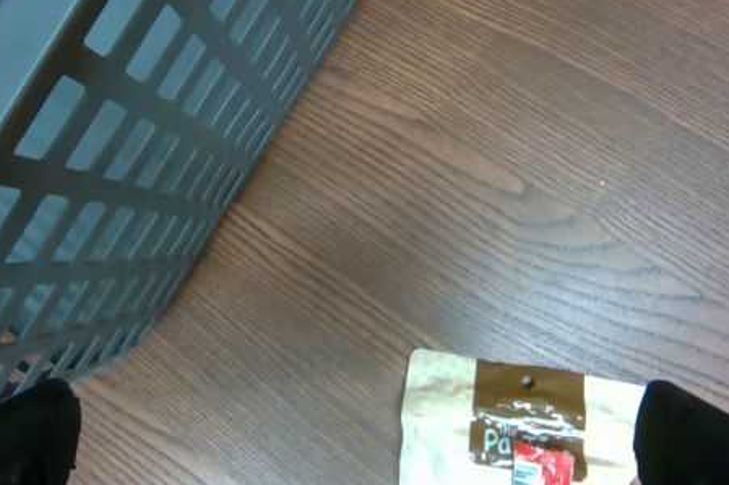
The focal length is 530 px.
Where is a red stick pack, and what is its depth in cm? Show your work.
Position in the image: (541, 474)
Edges: (514, 477), (571, 479)
Size in the image = √((571 - 514)² + (479 - 477)²) = 57 px
Actual size ≈ 3.3 cm
Depth = focal length × actual size / size in the image = 530 × 3.3 / 57 = 30.7 cm
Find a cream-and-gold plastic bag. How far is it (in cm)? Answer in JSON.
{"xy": [481, 403], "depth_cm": 33.7}
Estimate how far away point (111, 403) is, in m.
0.39
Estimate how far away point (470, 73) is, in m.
0.38
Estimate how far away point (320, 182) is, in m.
0.38
